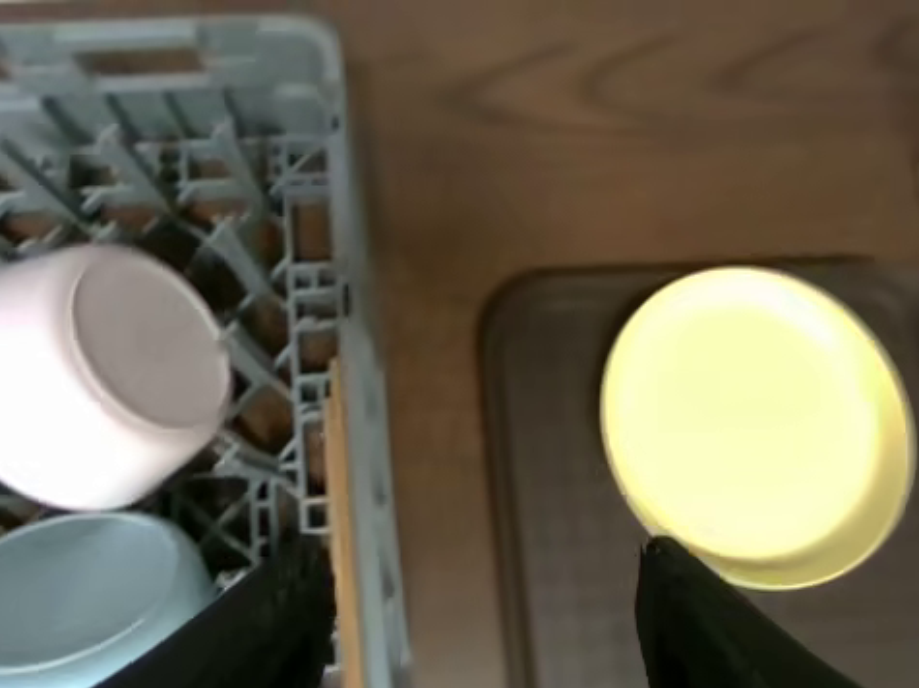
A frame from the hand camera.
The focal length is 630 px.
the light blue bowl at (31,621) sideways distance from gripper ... left by 0.157 m
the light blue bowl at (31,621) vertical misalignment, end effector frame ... down by 0.112 m
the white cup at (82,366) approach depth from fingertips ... 0.133 m
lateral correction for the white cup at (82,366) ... left by 0.146 m
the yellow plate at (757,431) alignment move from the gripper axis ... right by 0.168 m / down by 0.138 m
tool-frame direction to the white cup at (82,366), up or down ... down
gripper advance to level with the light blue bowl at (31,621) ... 0.084 m
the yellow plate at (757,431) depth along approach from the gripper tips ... 0.244 m
